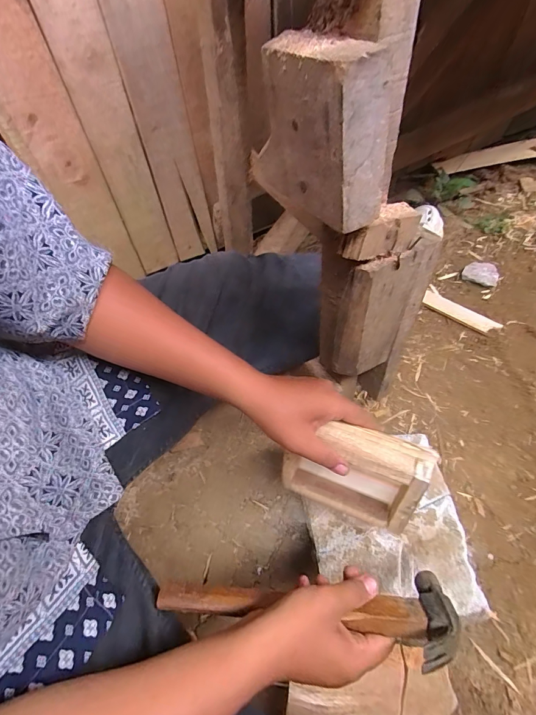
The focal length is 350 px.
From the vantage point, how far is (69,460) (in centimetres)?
32.0

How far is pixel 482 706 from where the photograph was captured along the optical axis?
17.10 inches

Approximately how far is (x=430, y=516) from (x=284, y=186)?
0.466 m

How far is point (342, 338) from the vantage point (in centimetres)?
44.8

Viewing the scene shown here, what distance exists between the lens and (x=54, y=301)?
0.293 metres

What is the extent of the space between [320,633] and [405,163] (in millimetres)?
1015

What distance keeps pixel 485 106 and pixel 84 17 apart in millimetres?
919

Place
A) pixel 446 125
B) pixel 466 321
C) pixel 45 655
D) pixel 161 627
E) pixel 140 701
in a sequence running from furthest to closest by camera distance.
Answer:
pixel 446 125 → pixel 466 321 → pixel 161 627 → pixel 45 655 → pixel 140 701

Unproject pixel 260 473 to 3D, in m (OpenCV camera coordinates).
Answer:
(-0.013, 0.200, 0.607)

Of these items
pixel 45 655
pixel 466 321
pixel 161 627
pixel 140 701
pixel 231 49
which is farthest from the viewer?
pixel 466 321

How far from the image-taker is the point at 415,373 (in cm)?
71.0

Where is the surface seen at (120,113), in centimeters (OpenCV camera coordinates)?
(-24.8, -41.2, 59.4)

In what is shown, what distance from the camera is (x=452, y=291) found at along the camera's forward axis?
2.735 ft

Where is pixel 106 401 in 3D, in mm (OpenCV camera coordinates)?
(-173, 47, 377)

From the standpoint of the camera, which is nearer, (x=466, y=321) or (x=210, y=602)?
(x=210, y=602)

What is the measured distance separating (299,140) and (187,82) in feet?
1.516

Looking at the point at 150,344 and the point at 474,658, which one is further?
the point at 474,658

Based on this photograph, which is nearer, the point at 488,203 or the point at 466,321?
the point at 466,321

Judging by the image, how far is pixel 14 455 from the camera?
26.4 centimetres

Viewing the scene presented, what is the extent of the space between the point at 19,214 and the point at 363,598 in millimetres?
437

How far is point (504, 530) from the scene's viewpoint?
54.2 cm

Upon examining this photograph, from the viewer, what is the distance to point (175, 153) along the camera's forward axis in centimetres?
69.1

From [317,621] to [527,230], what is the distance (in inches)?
40.72
